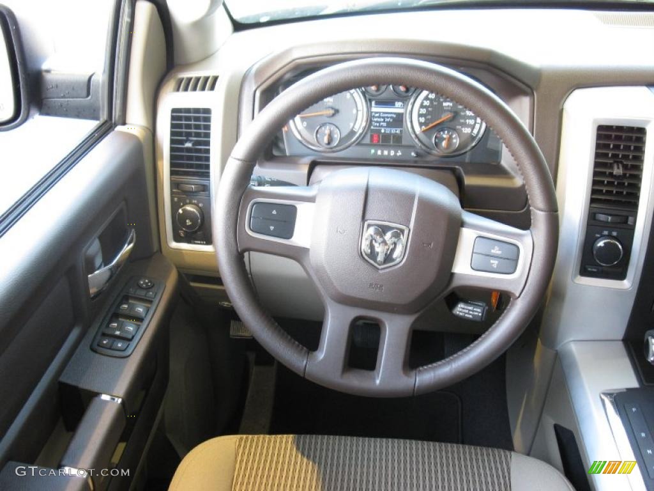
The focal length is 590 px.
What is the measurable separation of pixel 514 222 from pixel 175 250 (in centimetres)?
76

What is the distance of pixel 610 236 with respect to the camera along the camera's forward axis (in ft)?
3.84

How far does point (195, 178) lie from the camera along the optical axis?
51.7 inches

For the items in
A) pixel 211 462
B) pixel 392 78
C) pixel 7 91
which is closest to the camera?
pixel 392 78

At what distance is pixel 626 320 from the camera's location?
3.97ft

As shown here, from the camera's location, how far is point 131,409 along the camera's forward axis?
3.72 feet

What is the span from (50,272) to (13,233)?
84 millimetres

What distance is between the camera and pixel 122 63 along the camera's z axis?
4.25 ft

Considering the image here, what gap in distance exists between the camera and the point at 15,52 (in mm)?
1252

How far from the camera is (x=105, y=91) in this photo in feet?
4.25

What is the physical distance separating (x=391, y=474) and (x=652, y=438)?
17.9 inches

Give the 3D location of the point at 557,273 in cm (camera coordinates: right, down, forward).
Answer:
(47, 6, 122)

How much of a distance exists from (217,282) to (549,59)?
3.00ft

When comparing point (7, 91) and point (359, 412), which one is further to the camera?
point (359, 412)

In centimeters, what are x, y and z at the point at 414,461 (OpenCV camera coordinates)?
(17, 41, 112)

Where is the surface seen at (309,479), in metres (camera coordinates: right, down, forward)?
(-0.03, 0.42, 1.07)

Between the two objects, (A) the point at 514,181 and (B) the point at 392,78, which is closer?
(B) the point at 392,78

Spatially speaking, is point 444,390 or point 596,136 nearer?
point 596,136

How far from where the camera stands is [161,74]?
4.50ft

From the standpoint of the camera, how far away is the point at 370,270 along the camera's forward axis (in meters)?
0.98

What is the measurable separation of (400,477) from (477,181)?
0.60 metres

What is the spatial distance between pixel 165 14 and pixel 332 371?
89 centimetres

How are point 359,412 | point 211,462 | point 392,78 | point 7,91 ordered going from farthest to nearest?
point 359,412
point 7,91
point 211,462
point 392,78
